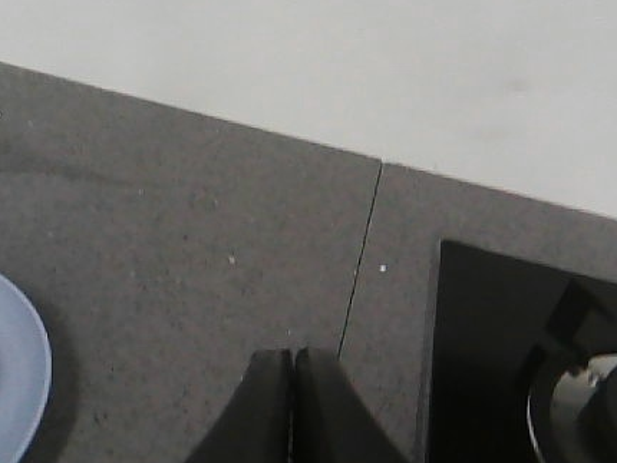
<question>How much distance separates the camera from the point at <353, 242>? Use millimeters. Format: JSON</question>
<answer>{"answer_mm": 544}</answer>
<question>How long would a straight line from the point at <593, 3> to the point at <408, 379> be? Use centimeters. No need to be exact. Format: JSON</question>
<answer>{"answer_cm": 31}</answer>
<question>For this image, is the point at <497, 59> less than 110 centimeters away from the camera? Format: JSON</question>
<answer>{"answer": true}</answer>
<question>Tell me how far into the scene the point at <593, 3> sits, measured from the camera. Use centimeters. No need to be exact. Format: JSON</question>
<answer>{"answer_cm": 53}</answer>
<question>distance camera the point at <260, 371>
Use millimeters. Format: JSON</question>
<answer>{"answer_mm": 108}</answer>
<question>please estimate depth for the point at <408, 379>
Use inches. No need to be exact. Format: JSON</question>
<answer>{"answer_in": 17}</answer>
